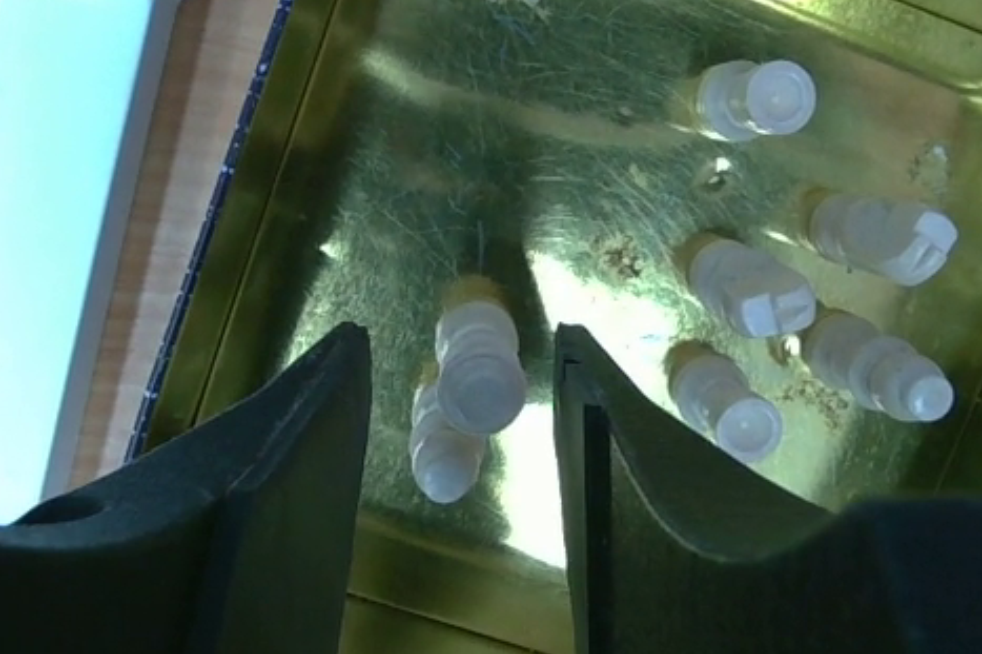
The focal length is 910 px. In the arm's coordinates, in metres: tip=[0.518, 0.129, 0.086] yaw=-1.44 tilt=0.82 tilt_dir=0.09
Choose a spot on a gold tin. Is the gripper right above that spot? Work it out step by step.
Gold tin: pixel (469, 144)
Going straight down, the gripper lands at: (459, 308)
Offset right in the picture ≈ 0.003 m
Offset up in the picture ≈ 0.036 m
Picture right, in the arm's axes = (cos(yaw), sin(yaw)) = (cos(-1.44), sin(-1.44)) = (0.130, -0.991)
Picture up, in the arm's axes = (-sin(yaw), cos(yaw)) = (0.991, 0.130)
Move = offset right × picture right + offset up × picture up = 0.003 × (0.130, -0.991) + 0.036 × (0.991, 0.130) = (0.036, 0.002) m
Goal = tip + move = (0.518, 0.129) + (0.036, 0.002) = (0.554, 0.131) m
Distance to move = √(0.036² + 0.002²) = 0.036 m
Lined up (within 0.02 m)? 0.036 ≥ 0.02, so no
